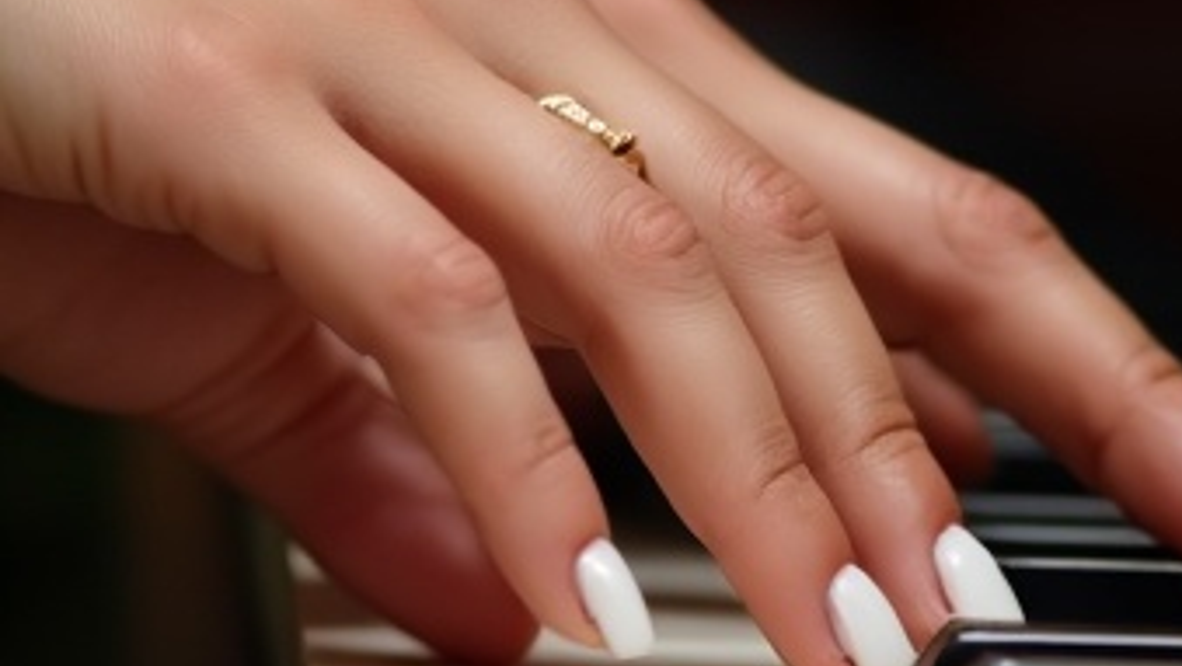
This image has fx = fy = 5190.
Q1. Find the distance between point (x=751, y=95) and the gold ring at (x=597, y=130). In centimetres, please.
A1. The distance is about 6.0 cm.

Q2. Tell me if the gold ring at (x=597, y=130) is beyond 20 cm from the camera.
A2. yes

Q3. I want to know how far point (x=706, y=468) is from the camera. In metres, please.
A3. Approximately 0.509 m.

